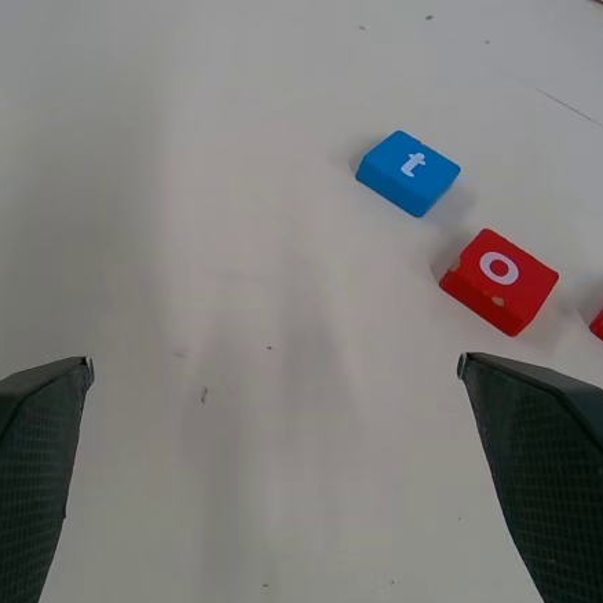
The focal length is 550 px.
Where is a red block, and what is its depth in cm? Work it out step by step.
Location: (497, 278)
Edge pixels: (462, 254), (539, 308)
Size in pixels = √((539 − 462)² + (308 − 254)²) = 94 px
Actual size ≈ 3.1 cm
Depth = focal length × actual size / size in pixels = 550 × 3.1 / 94 = 18.1 cm
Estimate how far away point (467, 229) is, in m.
0.211
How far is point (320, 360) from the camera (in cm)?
16.7
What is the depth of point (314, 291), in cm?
18.2
